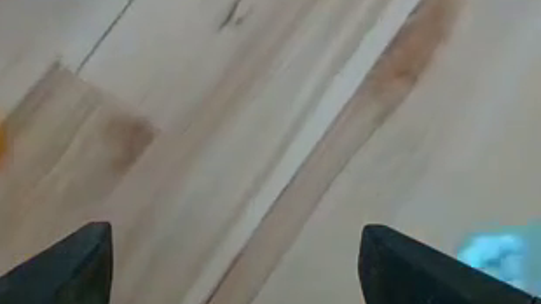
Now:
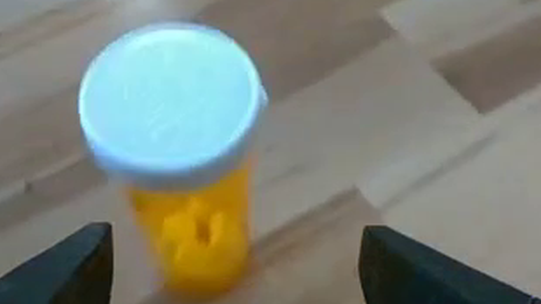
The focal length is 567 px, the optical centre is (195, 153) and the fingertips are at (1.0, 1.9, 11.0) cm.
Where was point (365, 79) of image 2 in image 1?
out of view
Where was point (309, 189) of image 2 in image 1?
[27, 72]
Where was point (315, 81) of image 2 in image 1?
out of view
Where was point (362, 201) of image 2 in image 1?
[63, 71]
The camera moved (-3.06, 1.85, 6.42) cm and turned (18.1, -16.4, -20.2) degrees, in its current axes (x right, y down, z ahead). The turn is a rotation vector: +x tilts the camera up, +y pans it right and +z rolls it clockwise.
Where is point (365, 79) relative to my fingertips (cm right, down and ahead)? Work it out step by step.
Same point in image 1: out of view, so can't triangulate
Depth by eye ≈ 17.4 cm
Right of the camera = (x - centre x) × depth / focal length = (365 - 195) × 17.4 / 567 = 5.2 cm
Down from the camera = (y - centre y) × depth / focal length = (79 - 153) × 17.4 / 567 = -2.3 cm
Offset = (right, down, depth) - fingertips = (5.2, -2.3, 17.4) - (1.0, 1.9, 11.0) = (4.2, -4.2, 6.4) cm
Between the fingers? no
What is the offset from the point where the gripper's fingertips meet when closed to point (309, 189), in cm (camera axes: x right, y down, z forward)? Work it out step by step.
Same point in image 1: (27, 72)
Lens distortion: small
Without the rotation = (27, 72) rotated by (-18.1, 16.4, 20.2) degrees = (198, 227)
Disparity in x = 198 - 309 = -111 px
Pixels from centre = 198 - 195 = 3 px
Depth = (focal length × move right - pixels from centre × move ahead) / disparity = (567 × (-3.06) - 3 × 6.42) / (-111) = (-1735.02 - 19.26) / (-111) = -1754.28 / (-111) = 15.8 cm
Right of the camera = (x - centre x) × depth / focal length = (309 - 195) × 15.8 / 567 = 3.2 cm
Down from the camera = (y - centre y) × depth / focal length = (189 - 153) × 15.8 / 567 = 1.0 cm
Offset = (right, down, depth) - fingertips = (3.2, 1.0, 15.8) - (1.0, 1.9, 11.0) = (2.2, -0.9, 4.8) cm
Between the fingers? no
